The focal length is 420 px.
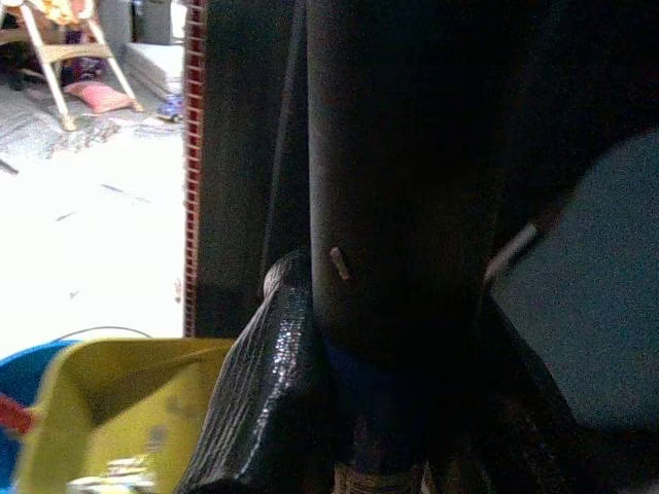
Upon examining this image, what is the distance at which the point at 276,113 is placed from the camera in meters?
0.633

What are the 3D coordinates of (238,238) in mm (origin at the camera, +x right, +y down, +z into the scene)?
(-162, -7, 761)

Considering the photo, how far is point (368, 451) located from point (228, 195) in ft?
2.200

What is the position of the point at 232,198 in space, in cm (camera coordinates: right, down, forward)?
(-16.2, -7.4, 71.0)

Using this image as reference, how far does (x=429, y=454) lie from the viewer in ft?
0.231

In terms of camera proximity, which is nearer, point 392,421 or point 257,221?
point 392,421

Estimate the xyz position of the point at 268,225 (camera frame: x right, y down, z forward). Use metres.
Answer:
(-0.107, -0.029, 0.751)

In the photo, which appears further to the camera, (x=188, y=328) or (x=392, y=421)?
(x=188, y=328)

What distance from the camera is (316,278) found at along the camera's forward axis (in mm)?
65

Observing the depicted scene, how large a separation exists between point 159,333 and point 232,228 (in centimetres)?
56.6

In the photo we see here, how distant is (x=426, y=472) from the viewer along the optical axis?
0.075 metres

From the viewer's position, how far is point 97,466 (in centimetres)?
61.8

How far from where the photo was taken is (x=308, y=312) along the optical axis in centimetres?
6.6

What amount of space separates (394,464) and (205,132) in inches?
24.98

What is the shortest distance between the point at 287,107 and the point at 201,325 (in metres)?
0.488

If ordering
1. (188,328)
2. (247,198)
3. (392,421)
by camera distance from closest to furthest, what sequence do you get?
1. (392,421)
2. (247,198)
3. (188,328)

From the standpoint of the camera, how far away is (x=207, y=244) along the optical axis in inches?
29.98

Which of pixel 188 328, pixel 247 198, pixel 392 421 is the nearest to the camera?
pixel 392 421

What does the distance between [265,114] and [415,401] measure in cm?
61.4

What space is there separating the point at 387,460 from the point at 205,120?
2.062ft

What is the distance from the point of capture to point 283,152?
0.676 m

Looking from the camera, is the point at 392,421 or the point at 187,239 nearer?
the point at 392,421

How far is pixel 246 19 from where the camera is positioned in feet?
1.811
